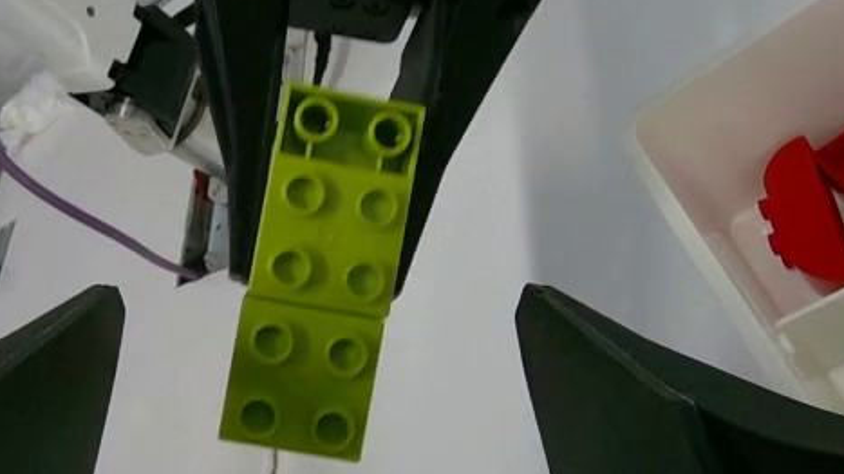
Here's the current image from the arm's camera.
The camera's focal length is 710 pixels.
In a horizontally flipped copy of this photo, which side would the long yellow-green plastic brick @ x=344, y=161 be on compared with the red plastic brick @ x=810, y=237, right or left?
right

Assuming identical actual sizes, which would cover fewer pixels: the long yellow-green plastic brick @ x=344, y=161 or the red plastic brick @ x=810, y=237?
the red plastic brick

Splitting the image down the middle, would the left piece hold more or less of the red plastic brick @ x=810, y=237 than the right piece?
less

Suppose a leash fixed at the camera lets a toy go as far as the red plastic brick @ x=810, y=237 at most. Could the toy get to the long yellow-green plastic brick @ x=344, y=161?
yes

